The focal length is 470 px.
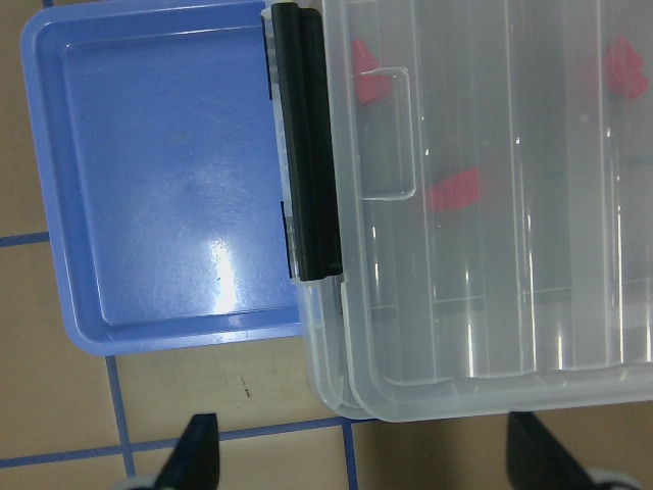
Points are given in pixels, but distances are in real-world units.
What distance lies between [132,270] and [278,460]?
256 millimetres

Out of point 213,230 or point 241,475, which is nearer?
point 213,230

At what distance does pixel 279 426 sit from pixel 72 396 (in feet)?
0.723

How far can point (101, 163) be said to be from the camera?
47.2 cm

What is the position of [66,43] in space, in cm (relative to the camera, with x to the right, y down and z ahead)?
(-25.4, -19.3, 45.1)

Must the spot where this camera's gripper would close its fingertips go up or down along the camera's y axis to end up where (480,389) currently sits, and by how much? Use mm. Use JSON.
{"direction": "down", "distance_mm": 43}

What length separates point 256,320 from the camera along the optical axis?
0.483 m

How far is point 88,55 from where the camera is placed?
18.07 inches

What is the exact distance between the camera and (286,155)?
31.1 cm

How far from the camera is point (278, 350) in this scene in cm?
49.8

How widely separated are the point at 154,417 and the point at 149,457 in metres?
0.047

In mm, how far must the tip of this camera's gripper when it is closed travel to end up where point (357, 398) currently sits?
175

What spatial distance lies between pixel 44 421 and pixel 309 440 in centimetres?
28.4

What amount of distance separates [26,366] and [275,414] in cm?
26.7

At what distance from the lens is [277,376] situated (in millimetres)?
501

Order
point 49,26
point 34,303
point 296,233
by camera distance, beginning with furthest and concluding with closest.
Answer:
point 34,303
point 49,26
point 296,233

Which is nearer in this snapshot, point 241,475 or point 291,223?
point 291,223

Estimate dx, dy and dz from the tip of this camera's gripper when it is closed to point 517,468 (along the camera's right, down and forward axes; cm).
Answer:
(4.3, 0.7, -2.3)

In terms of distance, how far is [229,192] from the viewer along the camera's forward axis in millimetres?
478

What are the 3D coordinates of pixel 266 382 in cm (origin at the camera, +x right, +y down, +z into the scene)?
(-6.8, 14.7, 50.2)

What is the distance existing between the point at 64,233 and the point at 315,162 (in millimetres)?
290

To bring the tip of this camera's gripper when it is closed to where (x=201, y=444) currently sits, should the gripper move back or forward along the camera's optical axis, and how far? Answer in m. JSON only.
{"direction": "back", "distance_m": 0.035}

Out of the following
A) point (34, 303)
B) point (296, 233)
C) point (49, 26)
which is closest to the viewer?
point (296, 233)

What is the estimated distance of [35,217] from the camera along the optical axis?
477 millimetres

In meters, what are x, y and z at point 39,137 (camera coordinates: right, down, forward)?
(-0.276, -0.101, 0.445)

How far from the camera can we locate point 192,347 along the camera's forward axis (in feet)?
1.623

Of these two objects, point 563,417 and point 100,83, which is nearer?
point 100,83
